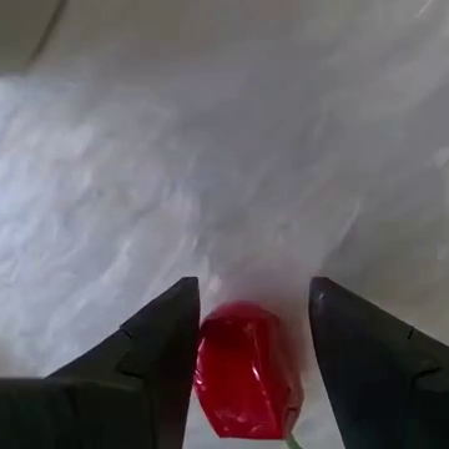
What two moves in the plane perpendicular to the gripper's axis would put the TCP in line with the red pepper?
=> It needs 3mm left and 24mm down.
